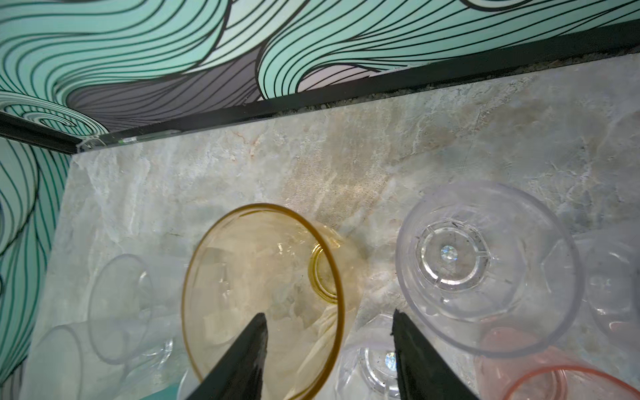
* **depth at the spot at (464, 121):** 22 centimetres
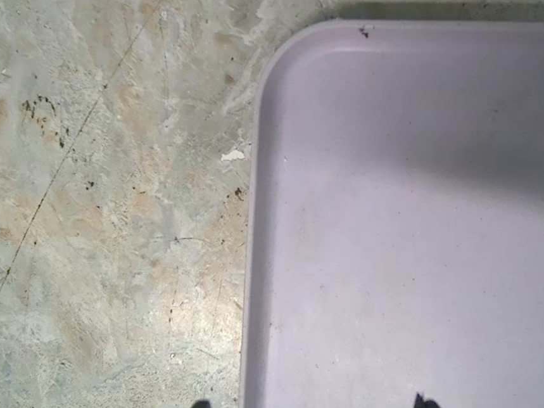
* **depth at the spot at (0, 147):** 24 centimetres
